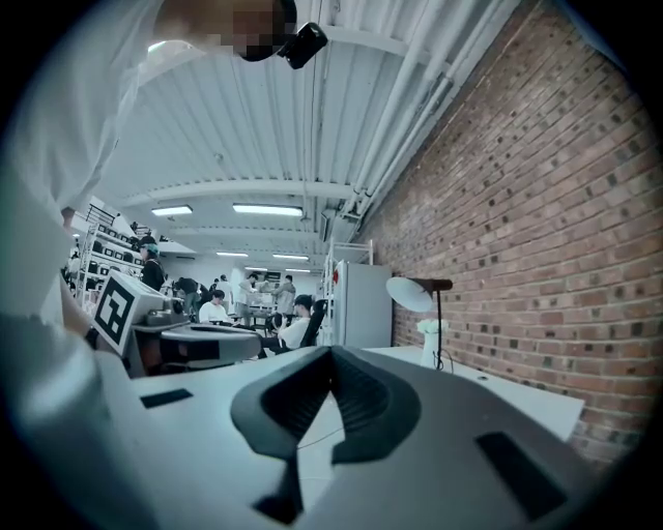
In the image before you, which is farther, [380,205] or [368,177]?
[380,205]

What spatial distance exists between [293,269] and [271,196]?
7.803 ft

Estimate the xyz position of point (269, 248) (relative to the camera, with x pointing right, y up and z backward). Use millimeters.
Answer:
(-1887, 478, -4479)

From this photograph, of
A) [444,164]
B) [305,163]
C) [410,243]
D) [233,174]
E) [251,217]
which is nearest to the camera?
[444,164]

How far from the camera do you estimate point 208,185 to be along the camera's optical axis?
2.057 meters

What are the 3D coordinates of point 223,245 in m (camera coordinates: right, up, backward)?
(-3.441, 0.599, -4.308)

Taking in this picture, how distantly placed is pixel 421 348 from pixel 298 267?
12.729 ft

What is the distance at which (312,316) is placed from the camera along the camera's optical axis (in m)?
1.928

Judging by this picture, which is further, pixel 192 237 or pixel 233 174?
pixel 192 237

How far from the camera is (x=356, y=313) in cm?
146.2

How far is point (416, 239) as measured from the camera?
130.6cm

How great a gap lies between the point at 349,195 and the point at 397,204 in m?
0.859

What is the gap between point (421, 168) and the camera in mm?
1219

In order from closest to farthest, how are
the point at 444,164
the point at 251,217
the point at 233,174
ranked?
the point at 444,164, the point at 233,174, the point at 251,217

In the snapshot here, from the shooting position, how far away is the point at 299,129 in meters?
1.442

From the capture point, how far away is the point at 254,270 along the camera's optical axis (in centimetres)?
453.2

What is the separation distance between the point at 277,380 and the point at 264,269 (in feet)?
16.232

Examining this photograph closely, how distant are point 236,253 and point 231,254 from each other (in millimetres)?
190

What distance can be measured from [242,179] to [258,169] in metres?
0.378

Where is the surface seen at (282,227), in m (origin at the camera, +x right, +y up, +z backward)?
(-1.288, 0.962, -3.819)

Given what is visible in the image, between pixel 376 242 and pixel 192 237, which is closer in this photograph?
pixel 376 242

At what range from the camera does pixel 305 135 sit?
4.894ft

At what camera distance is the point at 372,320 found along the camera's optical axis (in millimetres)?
1470
